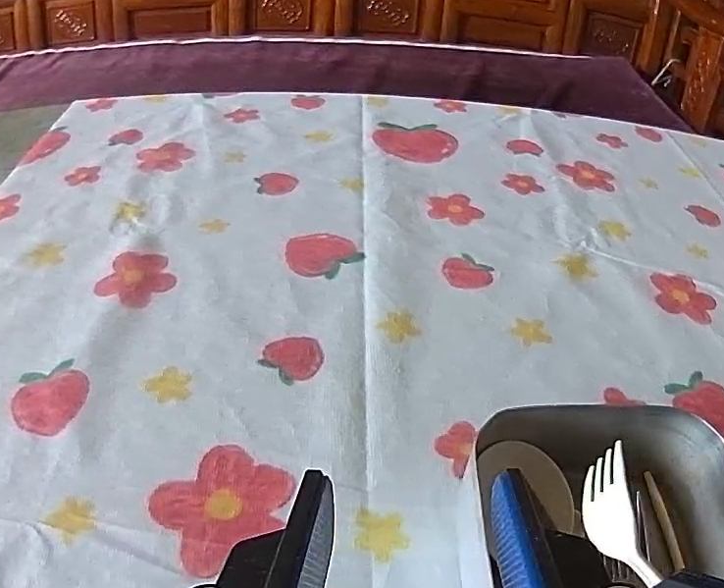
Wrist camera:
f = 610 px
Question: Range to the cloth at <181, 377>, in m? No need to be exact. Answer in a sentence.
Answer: Along the camera's viewing axis, the cloth at <181, 377> is 0.32 m out.

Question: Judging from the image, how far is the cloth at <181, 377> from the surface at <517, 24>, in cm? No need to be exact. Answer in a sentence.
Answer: The Euclidean distance from the cloth at <181, 377> to the surface at <517, 24> measures 111 cm.

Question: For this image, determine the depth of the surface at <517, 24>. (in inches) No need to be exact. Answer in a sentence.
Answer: From where the picture was taken, the surface at <517, 24> is about 45 in away.

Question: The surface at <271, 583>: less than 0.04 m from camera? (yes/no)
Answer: No.

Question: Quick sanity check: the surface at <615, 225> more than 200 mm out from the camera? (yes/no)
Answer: Yes.

